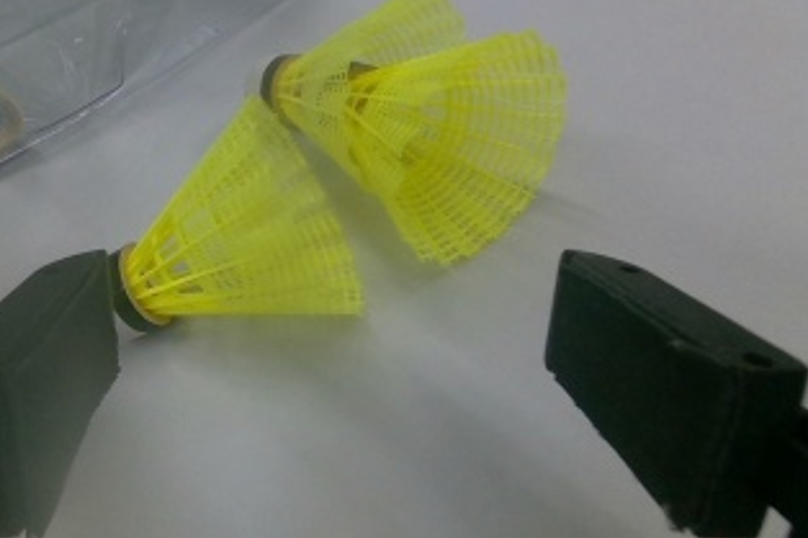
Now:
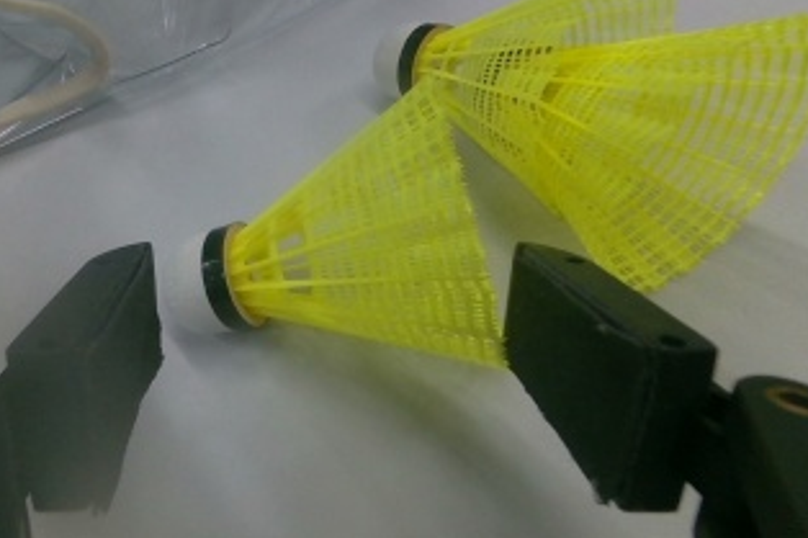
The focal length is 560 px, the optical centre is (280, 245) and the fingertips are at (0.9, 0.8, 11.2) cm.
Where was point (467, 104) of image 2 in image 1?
[310, 123]
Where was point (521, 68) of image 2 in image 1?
[343, 88]
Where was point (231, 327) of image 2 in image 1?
[142, 331]
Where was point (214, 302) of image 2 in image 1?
[122, 312]
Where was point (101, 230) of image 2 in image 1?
[26, 263]
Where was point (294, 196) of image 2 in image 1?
[167, 211]
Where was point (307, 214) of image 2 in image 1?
[177, 223]
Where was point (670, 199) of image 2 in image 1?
[482, 181]
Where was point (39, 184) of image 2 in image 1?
out of view
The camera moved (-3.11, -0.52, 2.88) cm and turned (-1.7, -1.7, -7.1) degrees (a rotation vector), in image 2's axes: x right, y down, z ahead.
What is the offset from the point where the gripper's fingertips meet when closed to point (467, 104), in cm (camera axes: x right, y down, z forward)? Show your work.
In image 1: (310, 123)
Lens distortion: small
With the camera's turn undone = (310, 123) rotated by (1.7, 1.7, 7.1) degrees = (343, 111)
Disparity in x = 343 - 467 = -124 px
Pixels from centre = 343 - 280 = 63 px
Depth = (focal length * move right - pixels from centre * move ahead) / disparity = (560 * (-3.11) - 63 * 2.88) / (-124) = (-1741.6 - 181.44) / (-124) = -1923.04 / (-124) = 15.5 cm
Right of the camera = (x - centre x) * depth / focal length = (467 - 280) * 15.5 / 560 = 5.2 cm
Down from the camera = (y - centre y) * depth / focal length = (104 - 245) * 15.5 / 560 = -3.9 cm
Offset = (right, down, depth) - fingertips = (5.2, -3.9, 15.5) - (0.9, 0.8, 11.2) = (4.3, -4.7, 4.3) cm
Would the fingertips close on that exact spot? no
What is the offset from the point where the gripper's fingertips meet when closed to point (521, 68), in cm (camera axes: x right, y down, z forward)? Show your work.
In image 1: (343, 88)
Lens distortion: small
With the camera's turn undone = (343, 88) rotated by (1.7, 1.7, 7.1) degrees = (381, 79)
Disparity in x = 381 - 521 = -140 px
Pixels from centre = 381 - 280 = 101 px
Depth = (focal length * move right - pixels from centre * move ahead) / disparity = (560 * (-3.11) - 101 * 2.88) / (-140) = (-1741.6 - 290.88) / (-140) = -2032.48 / (-140) = 14.5 cm
Right of the camera = (x - centre x) * depth / focal length = (521 - 280) * 14.5 / 560 = 6.2 cm
Down from the camera = (y - centre y) * depth / focal length = (68 - 245) * 14.5 / 560 = -4.6 cm
Offset = (right, down, depth) - fingertips = (6.2, -4.6, 14.5) - (0.9, 0.8, 11.2) = (5.3, -5.4, 3.3) cm
Would the fingertips close on that exact spot? no
